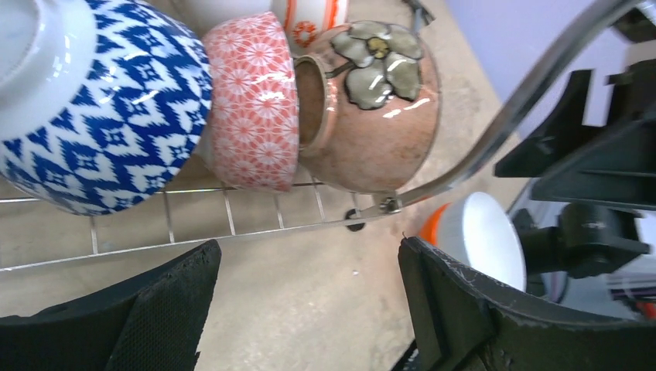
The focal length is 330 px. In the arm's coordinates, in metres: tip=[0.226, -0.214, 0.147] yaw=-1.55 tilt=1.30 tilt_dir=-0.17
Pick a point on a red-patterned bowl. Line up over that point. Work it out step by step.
Red-patterned bowl: pixel (251, 100)
Spot straight below the gripper: (218, 281)
Offset right in the image ≈ -0.035 m (measured parallel to the ground, though from here the point appears right of the landing spot)
Offset up in the image ≈ 0.069 m
Image right, in the arm's axes = (cos(yaw), sin(yaw)) = (cos(-1.55), sin(-1.55)) = (0.021, -1.000)
Image up, in the arm's axes = (-sin(yaw), cos(yaw)) = (1.000, 0.021)
Move = offset right × image right + offset up × image up = -0.035 × (0.021, -1.000) + 0.069 × (1.000, 0.021) = (0.068, 0.036) m
Goal = tip + move = (0.226, -0.214) + (0.068, 0.036) = (0.294, -0.178) m
Distance to move = √(0.068² + 0.036²) = 0.077 m
Already lined up (within 0.02 m)? 0.077 ≥ 0.02, so no
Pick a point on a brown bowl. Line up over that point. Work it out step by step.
Brown bowl: pixel (371, 131)
Spot straight below the gripper: (218, 281)
Offset right in the image ≈ 0.038 m
Offset up in the image ≈ 0.074 m
Image right, in the arm's axes = (cos(yaw), sin(yaw)) = (cos(-1.55), sin(-1.55)) = (0.021, -1.000)
Image up, in the arm's axes = (-sin(yaw), cos(yaw)) = (1.000, 0.021)
Move = offset right × image right + offset up × image up = 0.038 × (0.021, -1.000) + 0.074 × (1.000, 0.021) = (0.075, -0.036) m
Goal = tip + move = (0.226, -0.214) + (0.075, -0.036) = (0.301, -0.250) m
Distance to move = √(0.075² + (-0.036)²) = 0.083 m
Already lined up (within 0.02 m)? 0.083 ≥ 0.02, so no
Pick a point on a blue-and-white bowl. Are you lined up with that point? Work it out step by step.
Blue-and-white bowl: pixel (100, 108)
Spot straight below the gripper: (218, 281)
Offset right in the image ≈ -0.092 m
Offset up in the image ≈ 0.043 m
Image right, in the arm's axes = (cos(yaw), sin(yaw)) = (cos(-1.55), sin(-1.55)) = (0.021, -1.000)
Image up, in the arm's axes = (-sin(yaw), cos(yaw)) = (1.000, 0.021)
Move = offset right × image right + offset up × image up = -0.092 × (0.021, -1.000) + 0.043 × (1.000, 0.021) = (0.041, 0.093) m
Goal = tip + move = (0.226, -0.214) + (0.041, 0.093) = (0.267, -0.121) m
Distance to move = √(0.041² + 0.093²) = 0.102 m
Lined up (within 0.02 m)? 0.102 ≥ 0.02, so no
